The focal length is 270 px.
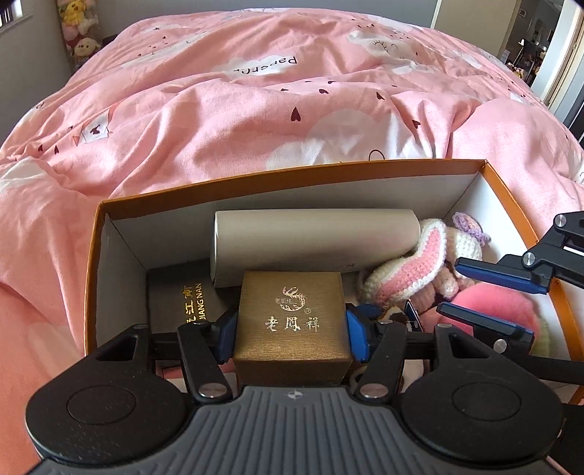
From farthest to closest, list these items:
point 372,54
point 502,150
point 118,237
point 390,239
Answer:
1. point 372,54
2. point 502,150
3. point 390,239
4. point 118,237

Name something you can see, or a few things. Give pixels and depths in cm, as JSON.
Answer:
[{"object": "orange-rimmed cardboard box", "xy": [285, 182], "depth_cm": 15.8}, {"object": "black Jiangnan case", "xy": [182, 297], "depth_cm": 18.2}, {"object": "gold jewellery box", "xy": [290, 319], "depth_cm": 12.9}, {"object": "pink duvet", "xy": [255, 91], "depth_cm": 26.1}, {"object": "beige tube", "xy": [314, 241], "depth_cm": 17.2}]

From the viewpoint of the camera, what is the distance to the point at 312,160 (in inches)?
10.93

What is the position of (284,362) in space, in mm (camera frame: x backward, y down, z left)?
(-116, 57, 4)

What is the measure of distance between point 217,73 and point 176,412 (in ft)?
1.63

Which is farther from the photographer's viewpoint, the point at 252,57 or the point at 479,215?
the point at 252,57

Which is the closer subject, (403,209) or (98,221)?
(98,221)

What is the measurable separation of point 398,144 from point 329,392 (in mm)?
304

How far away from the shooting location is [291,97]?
10.22 inches

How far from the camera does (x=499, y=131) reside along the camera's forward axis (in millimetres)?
249

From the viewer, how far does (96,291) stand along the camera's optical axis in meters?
0.11

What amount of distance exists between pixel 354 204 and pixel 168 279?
5.77 inches

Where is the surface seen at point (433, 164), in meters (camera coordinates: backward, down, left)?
(-0.179, -0.055, -0.104)

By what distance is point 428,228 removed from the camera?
191 millimetres

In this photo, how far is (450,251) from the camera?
18.2cm

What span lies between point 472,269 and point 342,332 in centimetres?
8.0

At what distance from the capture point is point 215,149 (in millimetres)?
257

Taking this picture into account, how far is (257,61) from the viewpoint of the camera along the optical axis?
45.5cm
